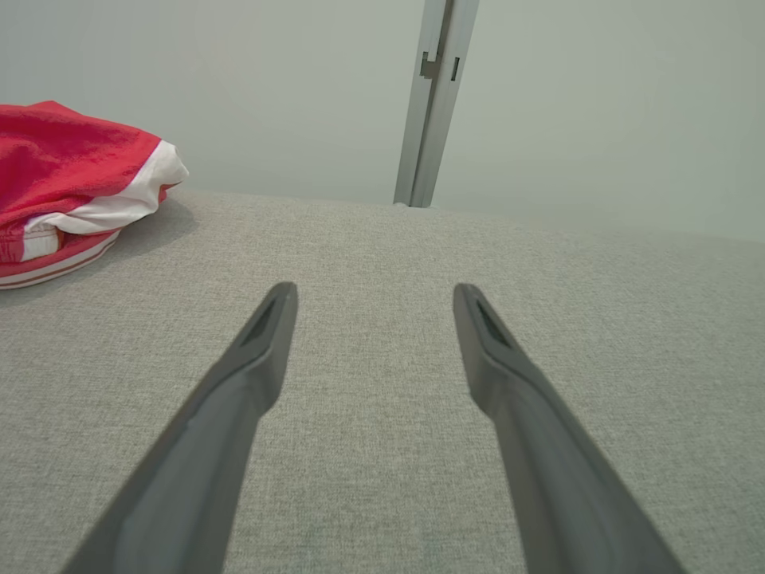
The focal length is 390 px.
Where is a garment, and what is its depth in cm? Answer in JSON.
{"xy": [10, 188], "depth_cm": 23.4}
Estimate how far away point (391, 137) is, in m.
0.673
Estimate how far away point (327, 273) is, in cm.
30.0
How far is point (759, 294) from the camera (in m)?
0.362
